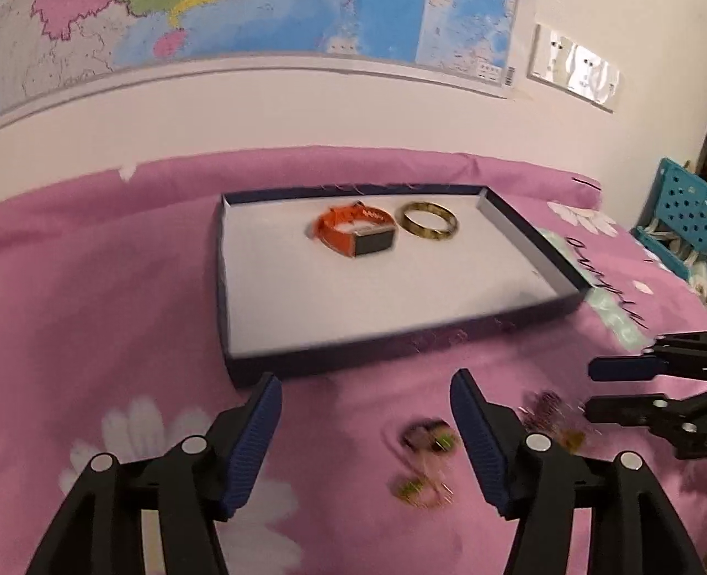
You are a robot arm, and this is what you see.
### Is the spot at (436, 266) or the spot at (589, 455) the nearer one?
The closer one is the spot at (589, 455).

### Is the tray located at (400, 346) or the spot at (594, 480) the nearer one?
The closer one is the spot at (594, 480).

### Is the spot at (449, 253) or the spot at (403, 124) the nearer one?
The closer one is the spot at (449, 253).

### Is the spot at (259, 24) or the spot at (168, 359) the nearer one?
The closer one is the spot at (168, 359).

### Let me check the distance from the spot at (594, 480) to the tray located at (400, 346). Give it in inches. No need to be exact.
Approximately 6 inches.

